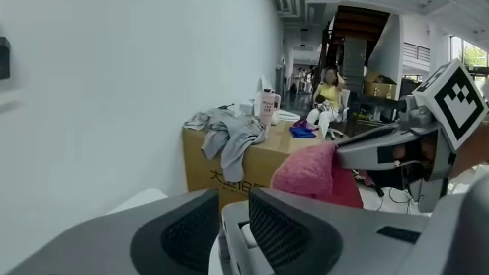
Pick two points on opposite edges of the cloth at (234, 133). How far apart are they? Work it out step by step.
True size ≈ 29.9 cm
Endpoints: (206, 157), (253, 118)
Size in pixels = √((253 - 206)² + (157 - 118)²) = 61 px
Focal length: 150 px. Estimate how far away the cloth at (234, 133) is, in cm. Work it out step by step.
Depth = focal length × true size / size in pixels = 150 × 29.9 / 61 = 73.5 cm
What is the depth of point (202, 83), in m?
0.906
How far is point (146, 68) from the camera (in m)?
0.549
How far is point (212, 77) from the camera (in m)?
1.005
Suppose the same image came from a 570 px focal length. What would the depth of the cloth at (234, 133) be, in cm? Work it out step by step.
Depth = focal length × true size / size in pixels = 570 × 29.9 / 61 = 279.4 cm
